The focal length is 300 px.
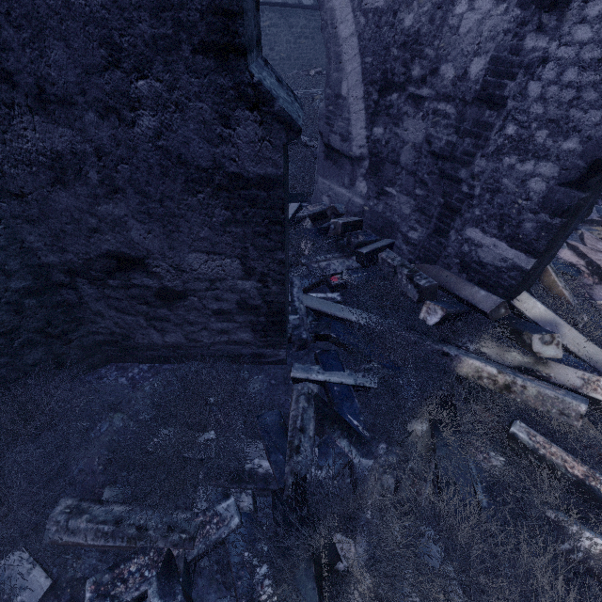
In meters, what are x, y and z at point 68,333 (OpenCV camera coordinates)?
(-1.95, 0.27, 2.52)

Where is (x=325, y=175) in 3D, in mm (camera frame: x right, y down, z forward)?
(392, -1975, 4734)

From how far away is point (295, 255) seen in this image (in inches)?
156

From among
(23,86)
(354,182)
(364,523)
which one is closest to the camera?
(23,86)

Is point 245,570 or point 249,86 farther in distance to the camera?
point 245,570

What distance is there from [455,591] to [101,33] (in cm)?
327

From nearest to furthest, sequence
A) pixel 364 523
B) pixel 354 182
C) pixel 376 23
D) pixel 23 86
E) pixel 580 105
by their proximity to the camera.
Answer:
pixel 23 86, pixel 364 523, pixel 580 105, pixel 376 23, pixel 354 182

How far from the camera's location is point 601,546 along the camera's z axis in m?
1.73

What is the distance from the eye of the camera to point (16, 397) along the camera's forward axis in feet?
7.82

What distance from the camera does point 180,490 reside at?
6.89ft

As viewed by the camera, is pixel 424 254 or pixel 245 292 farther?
pixel 424 254

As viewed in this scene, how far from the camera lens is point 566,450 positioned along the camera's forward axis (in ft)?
8.18

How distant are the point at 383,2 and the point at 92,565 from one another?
5.23 meters

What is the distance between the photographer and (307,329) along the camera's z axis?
3.19 m

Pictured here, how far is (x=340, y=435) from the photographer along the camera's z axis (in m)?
2.40

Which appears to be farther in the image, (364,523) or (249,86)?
(364,523)

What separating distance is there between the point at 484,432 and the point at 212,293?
2.52m

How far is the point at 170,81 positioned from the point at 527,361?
338 cm

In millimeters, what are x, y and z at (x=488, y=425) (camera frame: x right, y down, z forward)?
(1596, 1060, 2561)

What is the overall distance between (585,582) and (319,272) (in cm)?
330

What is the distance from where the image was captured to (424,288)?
309 centimetres

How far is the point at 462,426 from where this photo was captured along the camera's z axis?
97.0 inches

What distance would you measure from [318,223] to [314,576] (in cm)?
433
